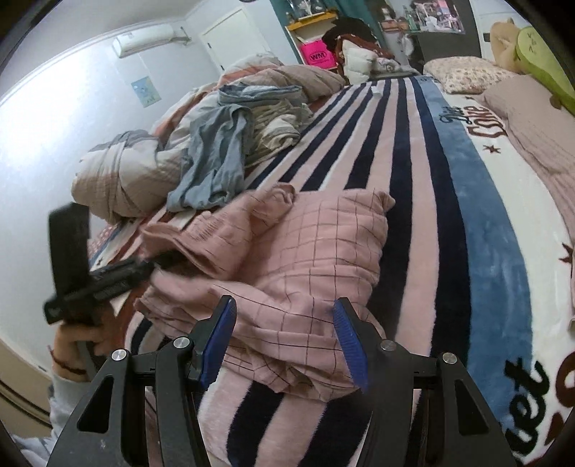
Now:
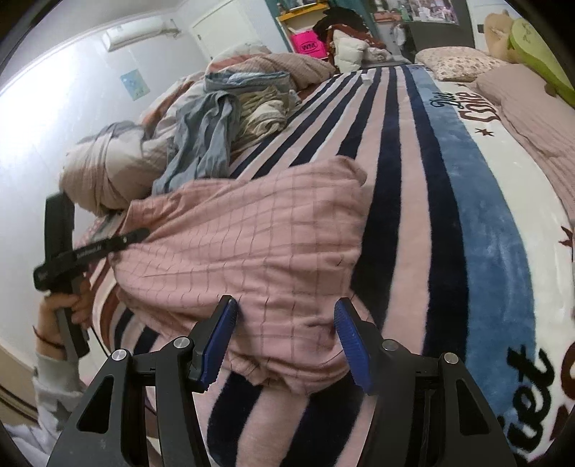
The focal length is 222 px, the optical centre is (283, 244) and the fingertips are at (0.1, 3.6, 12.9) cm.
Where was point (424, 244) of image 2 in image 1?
[432, 265]
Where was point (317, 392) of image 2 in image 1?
[335, 399]
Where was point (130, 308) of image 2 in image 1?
[149, 319]
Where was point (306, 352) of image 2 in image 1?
[321, 360]
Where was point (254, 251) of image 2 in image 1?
[275, 267]
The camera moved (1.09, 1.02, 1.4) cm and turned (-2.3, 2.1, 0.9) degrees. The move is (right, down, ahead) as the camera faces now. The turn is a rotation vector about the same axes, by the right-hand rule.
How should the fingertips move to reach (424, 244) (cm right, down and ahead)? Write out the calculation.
Match in image 1: (432, 265)
Lens distortion: too large to triangulate
Depth ≈ 15.6 cm
Right of the camera ≈ 11.7 cm
Down from the camera ≈ 0.0 cm
From the fingertips = (right, down, depth) − fingertips = (11.7, 0.0, 15.6) − (0.1, 3.6, 12.9) = (11.6, -3.6, 2.7) cm
If I closed now, would that point be between the fingertips? no
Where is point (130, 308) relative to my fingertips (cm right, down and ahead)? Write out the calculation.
Match in image 1: (149, 319)
Lens distortion: too large to triangulate
Depth ≈ 23.4 cm
Right of the camera ≈ -20.2 cm
Down from the camera ≈ 8.5 cm
From the fingertips = (right, down, depth) − fingertips = (-20.2, 8.5, 23.4) − (0.1, 3.6, 12.9) = (-20.3, 4.9, 10.5) cm
If I closed now, would that point be between the fingertips? no
